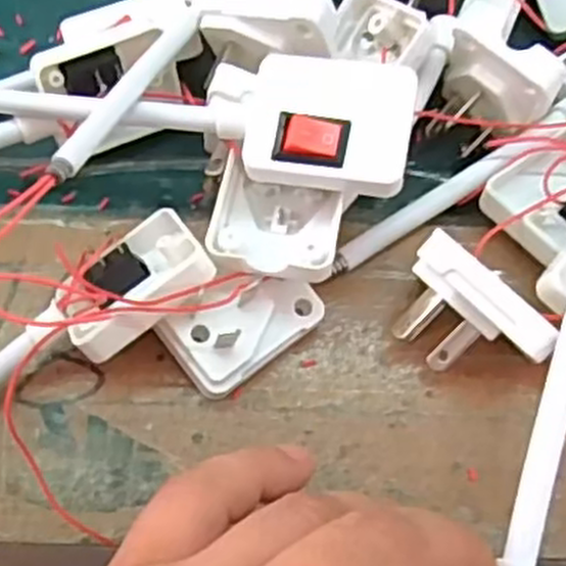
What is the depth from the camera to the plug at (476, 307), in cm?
24.3
